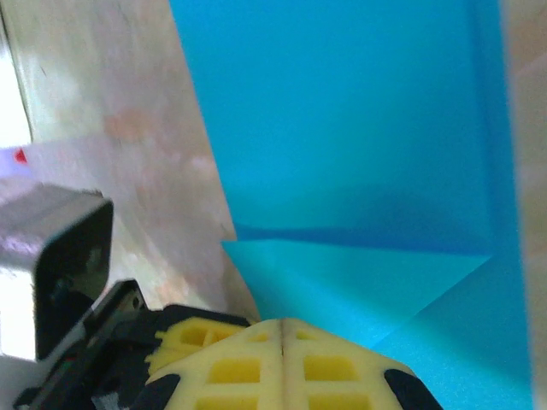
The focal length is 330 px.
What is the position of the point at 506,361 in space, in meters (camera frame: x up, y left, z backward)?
(-0.037, -0.054, -0.078)

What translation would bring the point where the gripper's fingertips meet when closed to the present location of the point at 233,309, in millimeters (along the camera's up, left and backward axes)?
(-17, 23, -77)

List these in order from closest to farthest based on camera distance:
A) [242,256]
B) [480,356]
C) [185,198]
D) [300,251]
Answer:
1. [480,356]
2. [300,251]
3. [242,256]
4. [185,198]

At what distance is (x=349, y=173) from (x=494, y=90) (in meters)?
0.039

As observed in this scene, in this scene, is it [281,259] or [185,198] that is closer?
[281,259]

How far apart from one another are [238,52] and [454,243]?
87 mm

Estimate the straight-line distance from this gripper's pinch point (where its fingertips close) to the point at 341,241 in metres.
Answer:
0.033

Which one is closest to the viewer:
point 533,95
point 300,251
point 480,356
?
point 533,95

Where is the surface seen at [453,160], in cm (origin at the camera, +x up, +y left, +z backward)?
(1.0, -3.9, -7.3)

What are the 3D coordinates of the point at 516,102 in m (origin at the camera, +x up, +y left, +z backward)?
(0.019, -0.045, -0.062)

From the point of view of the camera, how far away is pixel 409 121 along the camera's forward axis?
0.077 meters

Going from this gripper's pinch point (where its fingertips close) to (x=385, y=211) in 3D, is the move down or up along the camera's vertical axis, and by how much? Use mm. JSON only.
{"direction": "up", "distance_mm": 35}

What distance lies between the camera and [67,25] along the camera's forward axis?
218 mm

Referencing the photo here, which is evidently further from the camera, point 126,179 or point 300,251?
point 126,179

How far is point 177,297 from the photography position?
0.731 ft

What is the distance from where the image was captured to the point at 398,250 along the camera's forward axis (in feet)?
0.294

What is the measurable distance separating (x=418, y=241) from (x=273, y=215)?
54 millimetres

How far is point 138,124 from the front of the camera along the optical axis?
0.606ft

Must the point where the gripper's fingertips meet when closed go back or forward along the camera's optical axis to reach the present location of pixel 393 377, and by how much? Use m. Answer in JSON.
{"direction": "back", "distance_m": 0.032}

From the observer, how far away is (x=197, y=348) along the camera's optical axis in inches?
5.11

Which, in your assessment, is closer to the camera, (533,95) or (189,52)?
(533,95)

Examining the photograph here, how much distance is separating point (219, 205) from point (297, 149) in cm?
5.7

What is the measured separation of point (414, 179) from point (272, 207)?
2.16 inches

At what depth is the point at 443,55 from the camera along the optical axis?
0.223 ft

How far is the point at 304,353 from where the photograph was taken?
0.233ft

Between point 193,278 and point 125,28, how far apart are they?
13.6cm

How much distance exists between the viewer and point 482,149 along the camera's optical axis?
0.223 ft
